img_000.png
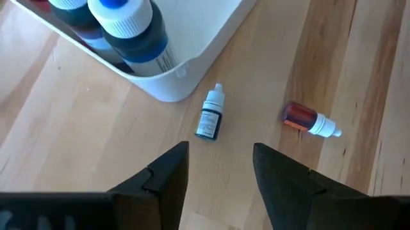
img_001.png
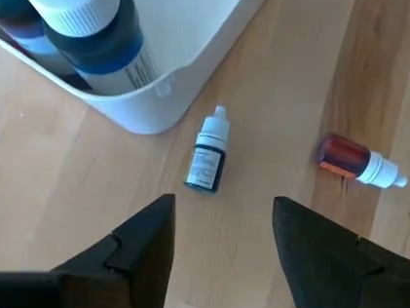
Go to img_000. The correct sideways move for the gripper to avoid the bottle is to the left.
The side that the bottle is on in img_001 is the right.
